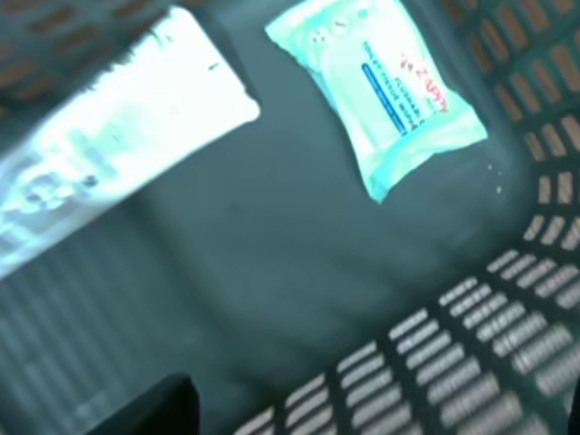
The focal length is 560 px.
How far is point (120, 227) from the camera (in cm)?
34.2
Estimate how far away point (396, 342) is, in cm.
31.7
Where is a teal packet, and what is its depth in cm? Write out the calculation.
Position in the image: (347, 33)
Edges: (332, 107), (427, 49)
Span in the image = √((427 - 332)² + (107 - 49)²) = 111 px
True span ≈ 6.9 cm
Distance from the camera = focal length × true span / span in the image = 560 × 6.9 / 111 = 34.8 cm
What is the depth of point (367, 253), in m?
0.36
